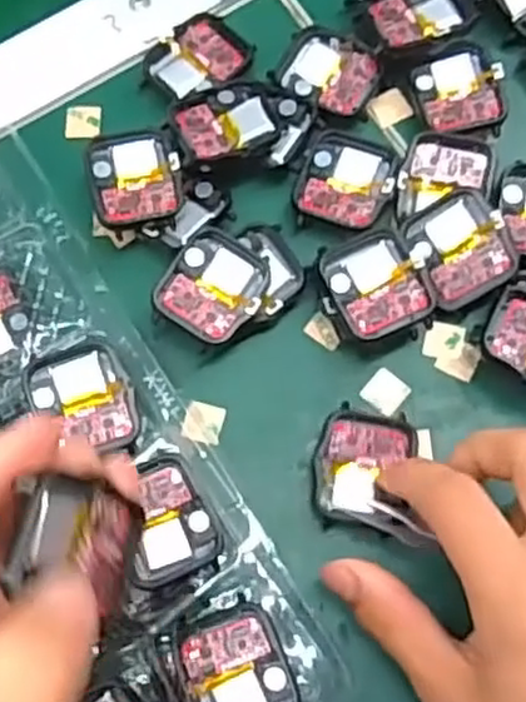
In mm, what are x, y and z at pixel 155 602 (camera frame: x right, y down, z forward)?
(-39, 91, 304)

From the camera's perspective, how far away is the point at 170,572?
0.306 m

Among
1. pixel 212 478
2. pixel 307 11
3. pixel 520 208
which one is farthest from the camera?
pixel 307 11

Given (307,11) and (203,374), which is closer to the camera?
(203,374)

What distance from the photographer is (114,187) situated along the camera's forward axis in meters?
0.363

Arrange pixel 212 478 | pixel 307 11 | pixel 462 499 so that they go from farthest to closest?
1. pixel 307 11
2. pixel 212 478
3. pixel 462 499

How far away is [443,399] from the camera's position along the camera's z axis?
0.351 metres

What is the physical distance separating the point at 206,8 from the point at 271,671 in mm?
291

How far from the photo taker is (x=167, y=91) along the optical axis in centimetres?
39.0

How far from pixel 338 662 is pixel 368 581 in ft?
0.136

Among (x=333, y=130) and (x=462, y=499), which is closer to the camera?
(x=462, y=499)

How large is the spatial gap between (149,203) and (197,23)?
0.095 meters

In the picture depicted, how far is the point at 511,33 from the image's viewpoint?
0.397 metres

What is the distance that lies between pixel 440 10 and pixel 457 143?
6.3cm

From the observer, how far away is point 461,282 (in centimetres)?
35.5

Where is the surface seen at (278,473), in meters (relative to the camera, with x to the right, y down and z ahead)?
(0.006, 0.049, 0.339)

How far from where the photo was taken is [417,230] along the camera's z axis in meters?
0.360

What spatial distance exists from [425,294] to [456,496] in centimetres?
9.1

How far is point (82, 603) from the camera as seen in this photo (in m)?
0.205

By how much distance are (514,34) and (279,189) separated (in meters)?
0.127

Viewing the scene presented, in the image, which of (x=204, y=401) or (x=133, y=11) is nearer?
(x=204, y=401)

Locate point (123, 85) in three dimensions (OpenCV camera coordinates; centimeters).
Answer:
(-6.4, -12.0, 39.6)

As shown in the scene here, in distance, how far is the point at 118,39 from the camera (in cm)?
40.2
